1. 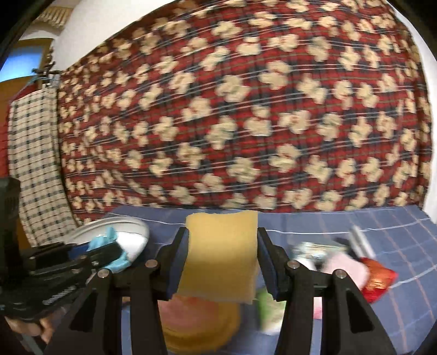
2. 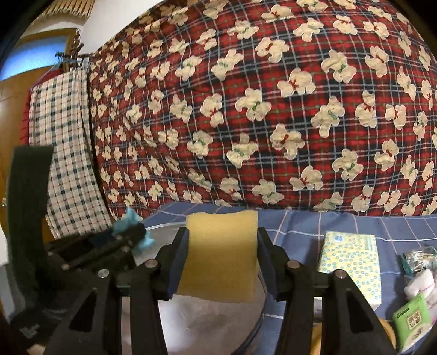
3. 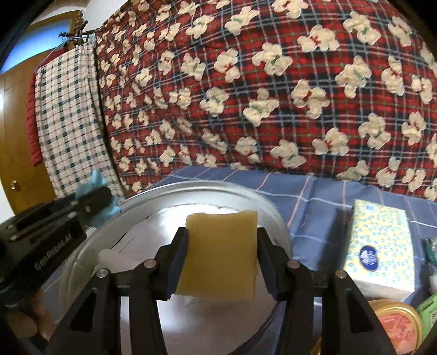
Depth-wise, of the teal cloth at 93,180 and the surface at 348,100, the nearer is the teal cloth at 93,180.
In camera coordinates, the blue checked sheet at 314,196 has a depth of 277 millimeters.
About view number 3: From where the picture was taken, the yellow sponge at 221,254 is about 104 millimeters away.
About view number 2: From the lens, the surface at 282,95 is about 280 millimeters away.
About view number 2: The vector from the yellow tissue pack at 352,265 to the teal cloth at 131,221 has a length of 271 millimeters.
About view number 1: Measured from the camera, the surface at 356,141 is 327 millimeters away.
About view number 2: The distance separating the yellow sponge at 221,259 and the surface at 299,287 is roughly 56 millimeters.
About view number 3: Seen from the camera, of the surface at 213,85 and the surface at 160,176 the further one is the surface at 160,176.
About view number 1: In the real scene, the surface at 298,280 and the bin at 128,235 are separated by 421 millimeters, point to point.
